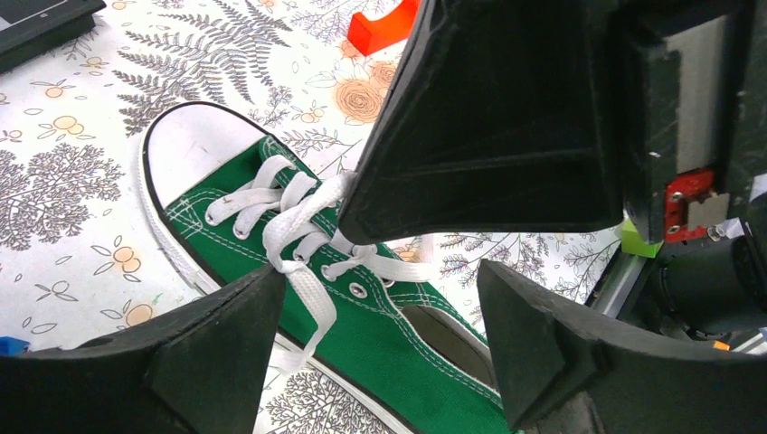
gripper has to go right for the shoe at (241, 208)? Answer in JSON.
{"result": false}
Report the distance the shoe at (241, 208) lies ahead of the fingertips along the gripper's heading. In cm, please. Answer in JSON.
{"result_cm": 4.6}
